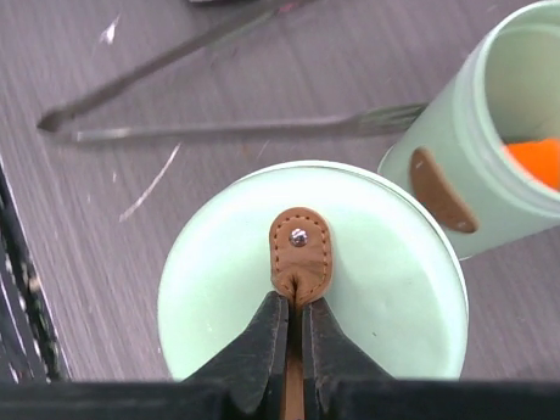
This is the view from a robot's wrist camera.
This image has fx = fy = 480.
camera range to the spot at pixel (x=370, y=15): 40.4 centimeters
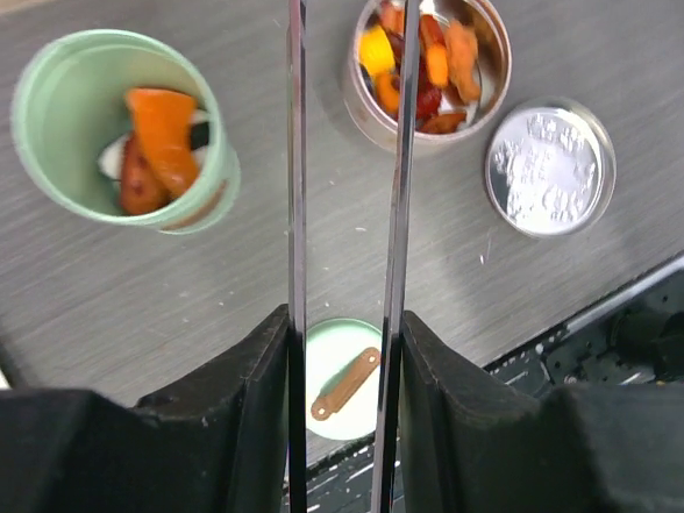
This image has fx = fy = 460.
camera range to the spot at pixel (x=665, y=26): 47.8 centimeters
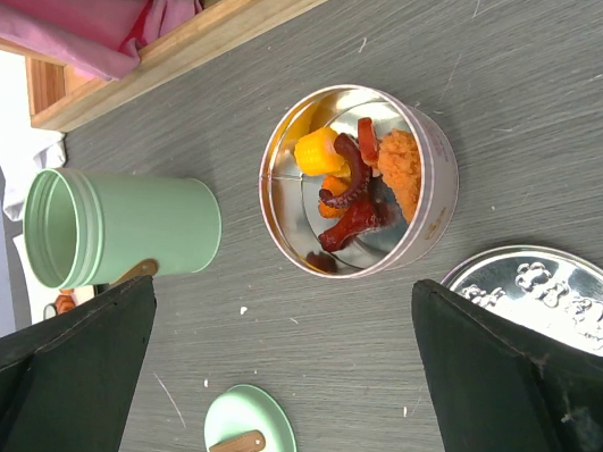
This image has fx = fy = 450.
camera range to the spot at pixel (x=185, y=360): 51.1 centimeters
